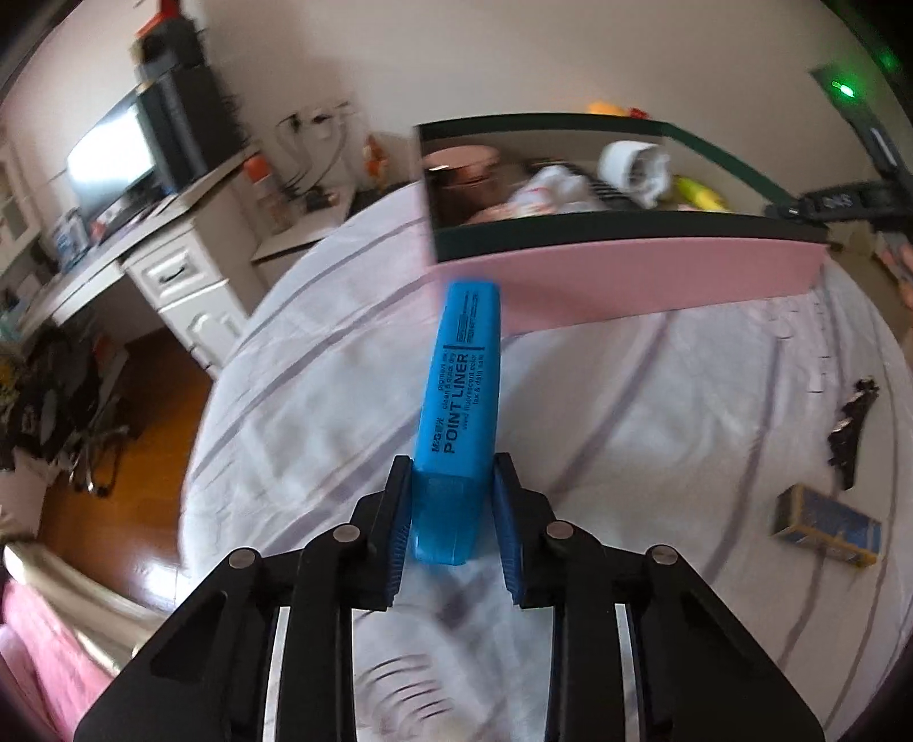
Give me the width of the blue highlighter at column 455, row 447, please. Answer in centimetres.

2.3 centimetres

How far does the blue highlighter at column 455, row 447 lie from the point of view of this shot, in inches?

4.0 inches

